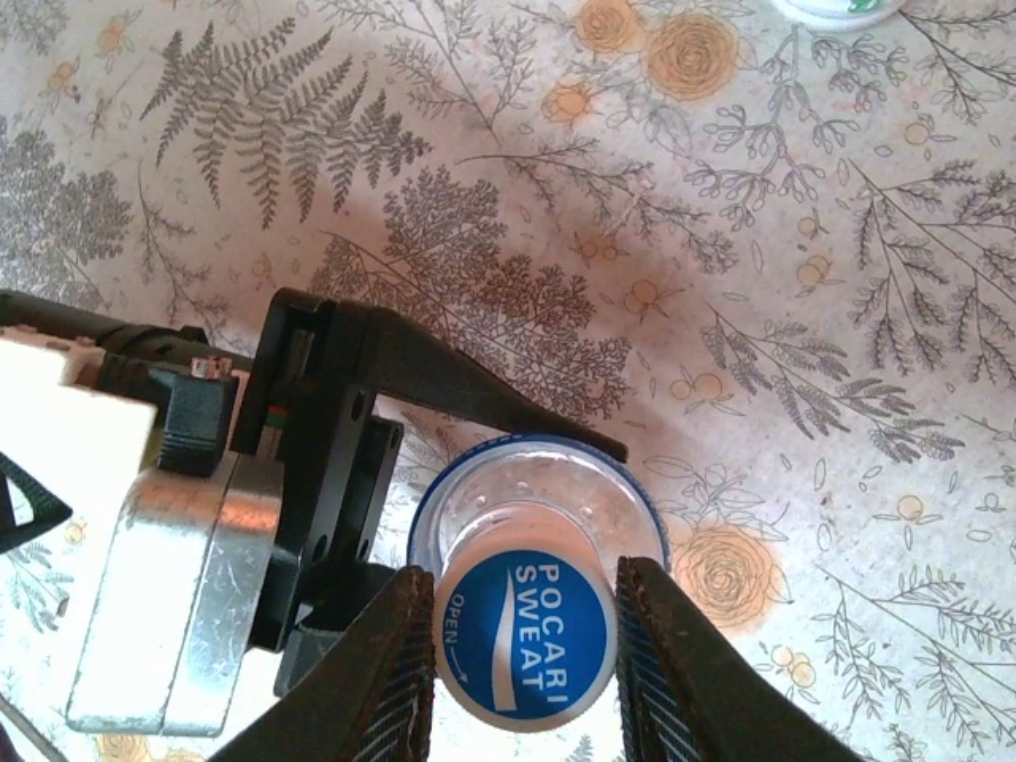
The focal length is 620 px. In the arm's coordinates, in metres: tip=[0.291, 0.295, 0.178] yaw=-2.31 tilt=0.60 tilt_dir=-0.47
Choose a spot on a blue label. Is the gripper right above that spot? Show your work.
Blue label: at (524, 623)
Where the gripper would land: (523, 593)
Error right in the picture ~ 0.001 m
Error up in the picture ~ -0.004 m
Picture right, in the arm's axes = (cos(yaw), sin(yaw)) = (cos(-2.31), sin(-2.31)) = (-0.674, -0.739)
Picture up, in the arm's axes = (-sin(yaw), cos(yaw)) = (0.739, -0.674)
Move = error right * picture right + error up * picture up = 0.001 * (-0.674, -0.739) + (-0.004) * (0.739, -0.674) = (-0.004, 0.002) m
New position = tip + move = (0.291, 0.295) + (-0.004, 0.002) = (0.287, 0.297) m
Length of the move = sqrt((-0.004)**2 + 0.002**2) = 0.004 m
Lined up (within 0.02 m)? 0.004 < 0.02, so yes
